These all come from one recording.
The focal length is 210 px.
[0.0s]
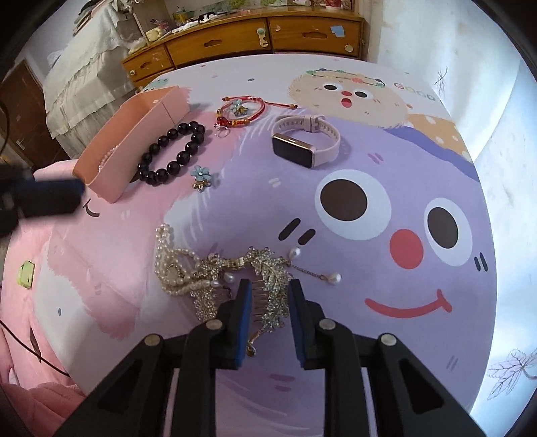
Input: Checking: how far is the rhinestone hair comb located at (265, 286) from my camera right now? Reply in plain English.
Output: Close to 12.9 cm.
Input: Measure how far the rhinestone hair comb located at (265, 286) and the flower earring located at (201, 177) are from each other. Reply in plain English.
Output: They're about 11.8 cm apart.
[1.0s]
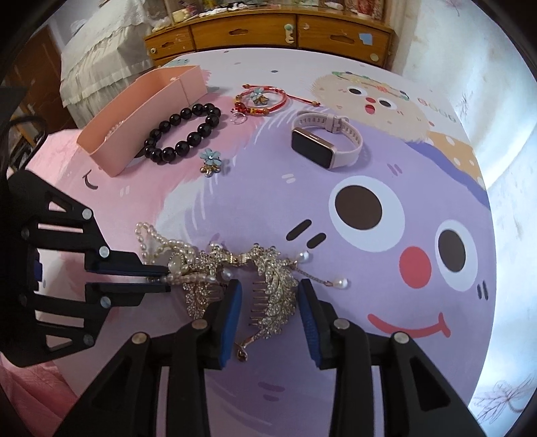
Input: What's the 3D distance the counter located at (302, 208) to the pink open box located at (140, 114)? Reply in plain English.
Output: Best guess: 20.7 cm.
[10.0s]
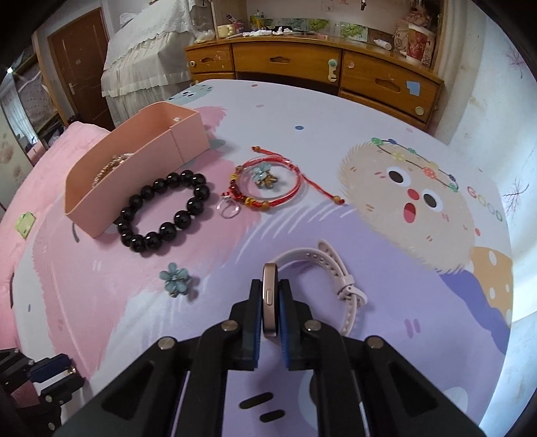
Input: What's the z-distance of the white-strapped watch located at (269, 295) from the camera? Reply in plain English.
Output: 10.0 cm.
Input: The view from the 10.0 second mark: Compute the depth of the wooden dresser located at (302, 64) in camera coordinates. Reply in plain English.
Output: About 56.8 cm from the camera.
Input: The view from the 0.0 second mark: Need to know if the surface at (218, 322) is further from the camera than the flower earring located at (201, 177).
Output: no
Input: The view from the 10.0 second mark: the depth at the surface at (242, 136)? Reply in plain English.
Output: Roughly 22.6 cm.
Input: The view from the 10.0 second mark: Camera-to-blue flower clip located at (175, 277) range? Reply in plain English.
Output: It's about 12.9 cm away.
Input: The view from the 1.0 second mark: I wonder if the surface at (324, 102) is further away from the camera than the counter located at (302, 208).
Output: yes
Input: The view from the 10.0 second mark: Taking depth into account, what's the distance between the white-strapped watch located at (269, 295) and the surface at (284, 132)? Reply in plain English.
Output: Straight line: 19.7 cm.
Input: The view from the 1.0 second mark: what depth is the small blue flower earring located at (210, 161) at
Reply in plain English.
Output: Somewhere near 16.5 cm.
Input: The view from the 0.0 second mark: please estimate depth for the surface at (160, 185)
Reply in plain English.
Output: I'd estimate 19.9 cm.
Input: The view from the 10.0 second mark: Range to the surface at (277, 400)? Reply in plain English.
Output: Maybe 9.3 cm.
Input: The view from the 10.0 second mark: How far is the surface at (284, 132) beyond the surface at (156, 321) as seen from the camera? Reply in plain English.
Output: 10.4 cm, approximately.
